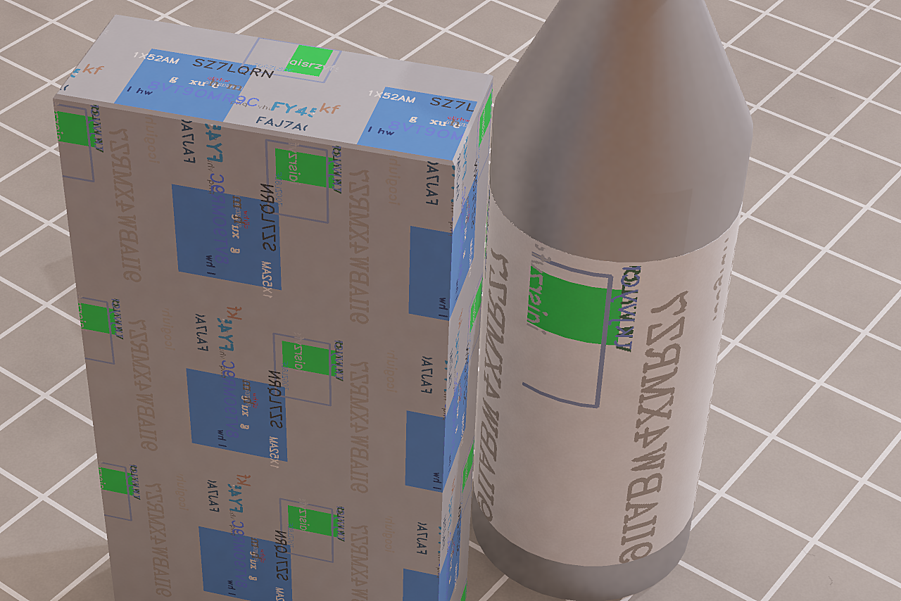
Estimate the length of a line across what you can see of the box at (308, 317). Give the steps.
True size ≈ 9.7 cm
Endpoints: (78, 305), (479, 326)
Size in the image = √((479 - 78)² + (326 - 305)²) = 402 px
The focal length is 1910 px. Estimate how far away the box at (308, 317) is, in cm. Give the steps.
Distance from the camera = focal length × true size / size in the image = 1910 × 9.7 / 402 = 46.1 cm
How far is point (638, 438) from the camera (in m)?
0.508
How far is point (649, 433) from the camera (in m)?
0.509
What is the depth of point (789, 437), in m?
0.603
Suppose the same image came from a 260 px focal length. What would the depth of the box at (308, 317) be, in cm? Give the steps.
Distance from the camera = focal length × true size / size in the image = 260 × 9.7 / 402 = 6.3 cm
